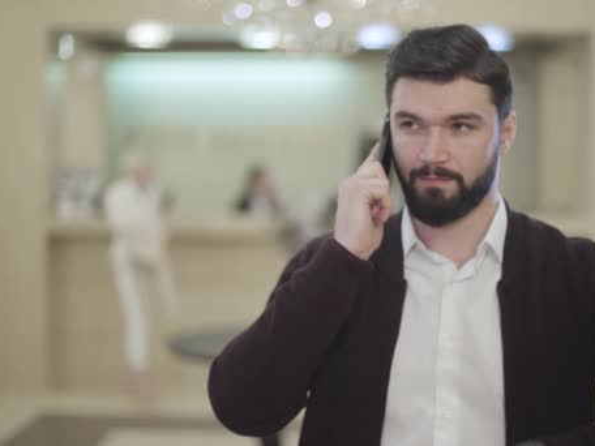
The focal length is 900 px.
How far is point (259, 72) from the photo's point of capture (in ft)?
36.8

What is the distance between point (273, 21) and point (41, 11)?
108 inches

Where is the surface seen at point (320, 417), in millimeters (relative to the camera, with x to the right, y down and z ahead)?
(43, 363, 1681)

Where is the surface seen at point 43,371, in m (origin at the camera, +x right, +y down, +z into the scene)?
(-2.00, 1.17, 7.20)

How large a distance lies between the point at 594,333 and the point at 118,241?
4.98m

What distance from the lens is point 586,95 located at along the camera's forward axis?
270 inches

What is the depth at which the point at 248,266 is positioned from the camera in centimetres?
708

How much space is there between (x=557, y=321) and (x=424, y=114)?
0.45 metres

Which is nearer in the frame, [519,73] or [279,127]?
[519,73]

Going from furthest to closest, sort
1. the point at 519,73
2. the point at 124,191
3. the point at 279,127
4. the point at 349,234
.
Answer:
1. the point at 279,127
2. the point at 519,73
3. the point at 124,191
4. the point at 349,234

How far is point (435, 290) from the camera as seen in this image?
1.71m

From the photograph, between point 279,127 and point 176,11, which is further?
point 279,127

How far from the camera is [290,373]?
1.58 metres

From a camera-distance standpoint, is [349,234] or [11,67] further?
[11,67]

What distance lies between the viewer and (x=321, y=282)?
1.55 m

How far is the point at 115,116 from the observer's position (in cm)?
1112

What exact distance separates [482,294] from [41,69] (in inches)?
237

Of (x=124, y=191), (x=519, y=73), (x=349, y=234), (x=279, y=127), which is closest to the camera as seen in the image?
(x=349, y=234)

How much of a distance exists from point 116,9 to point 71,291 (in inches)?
88.1

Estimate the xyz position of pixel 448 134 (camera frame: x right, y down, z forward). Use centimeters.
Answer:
(27, -16, 159)

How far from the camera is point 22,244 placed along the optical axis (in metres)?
7.14

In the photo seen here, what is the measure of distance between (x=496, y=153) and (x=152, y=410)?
5.08m

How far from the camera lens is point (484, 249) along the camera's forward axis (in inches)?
67.6
